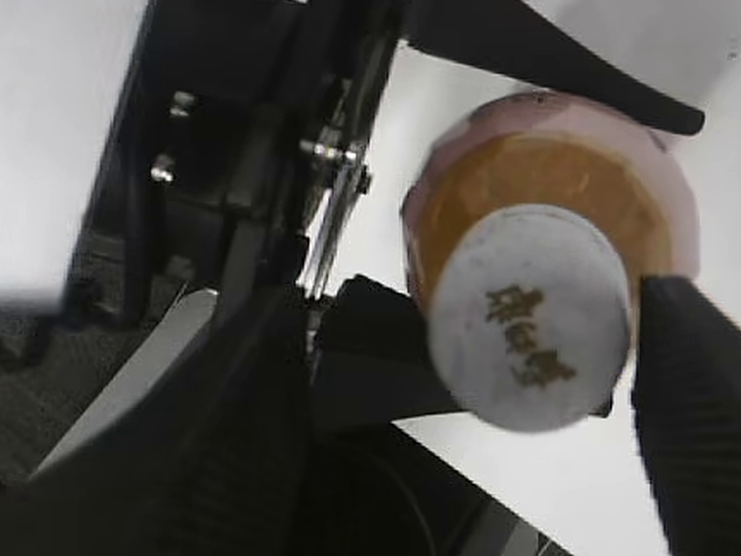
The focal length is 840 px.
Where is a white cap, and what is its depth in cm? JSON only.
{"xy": [530, 310], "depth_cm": 11.8}
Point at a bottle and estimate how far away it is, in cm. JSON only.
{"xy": [559, 257], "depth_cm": 11.9}
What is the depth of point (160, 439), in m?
0.08
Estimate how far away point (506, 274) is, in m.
0.12
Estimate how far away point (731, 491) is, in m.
0.08
